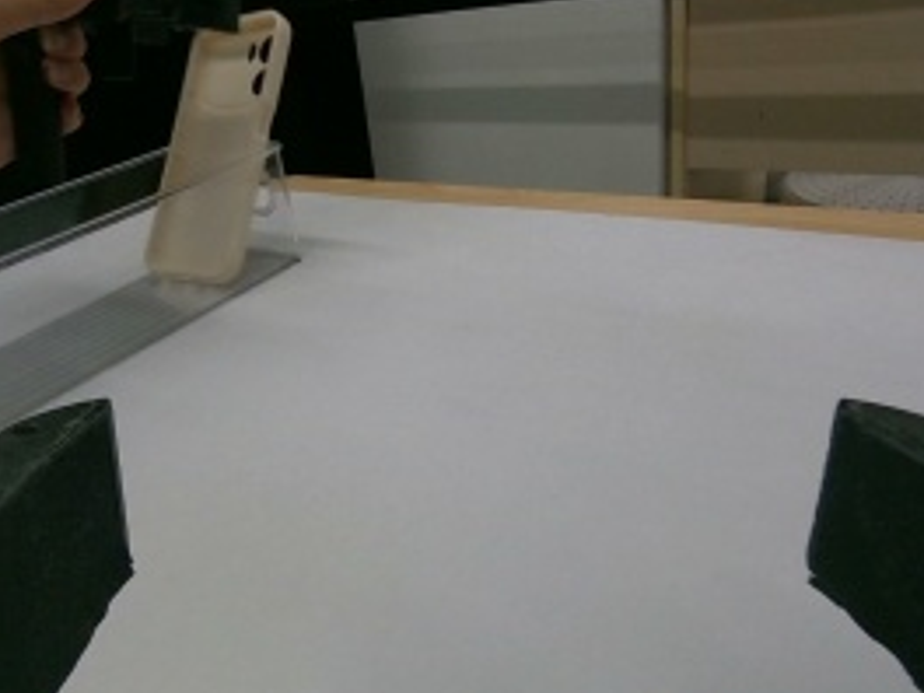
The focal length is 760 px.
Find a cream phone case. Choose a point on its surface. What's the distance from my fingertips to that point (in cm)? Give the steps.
Where the fingertips would meet: pixel (457, 425), depth ≈ 11.2 cm
Cream phone case: pixel (236, 61), depth ≈ 43.4 cm
Forward = object depth − fingertip depth = 43.4 − 11.2 = 32.2 cm
Right of the fingertips ≈ -10.1 cm
Down from the fingertips ≈ -19.0 cm
Straight-line distance = √(forward² + right² + down²) = √(32.2² + (-10.1)² + (-19.0)²) = 38.7 cm
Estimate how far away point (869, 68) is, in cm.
122.4
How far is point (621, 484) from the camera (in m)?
0.249
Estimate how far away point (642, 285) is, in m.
0.375
